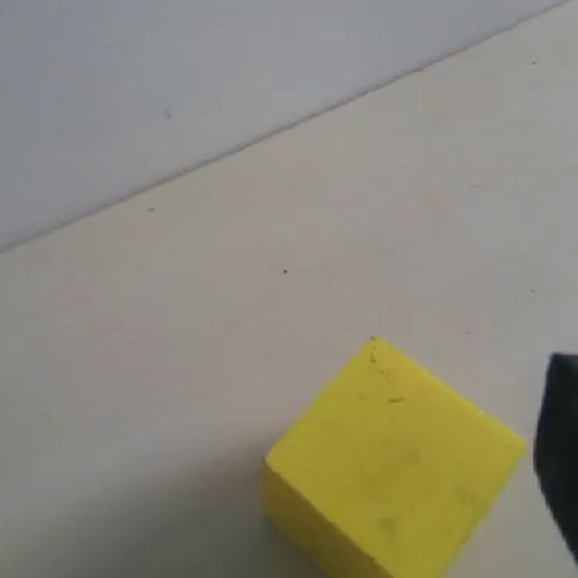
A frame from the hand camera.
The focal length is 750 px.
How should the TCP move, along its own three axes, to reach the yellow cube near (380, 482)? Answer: Right: 1.6 in, down: 3.4 in and forward: 3.3 in
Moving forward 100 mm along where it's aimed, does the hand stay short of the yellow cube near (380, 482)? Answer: No
